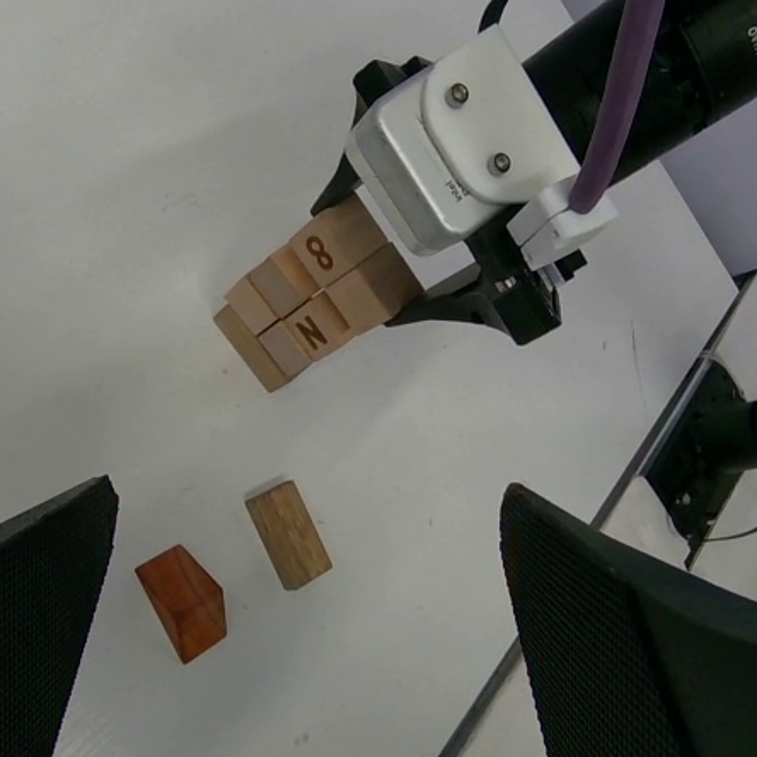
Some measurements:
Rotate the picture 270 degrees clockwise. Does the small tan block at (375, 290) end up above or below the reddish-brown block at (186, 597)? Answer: above
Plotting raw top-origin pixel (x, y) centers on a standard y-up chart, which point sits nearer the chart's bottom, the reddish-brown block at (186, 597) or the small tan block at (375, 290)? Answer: the small tan block
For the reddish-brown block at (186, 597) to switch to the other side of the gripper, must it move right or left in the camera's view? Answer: right
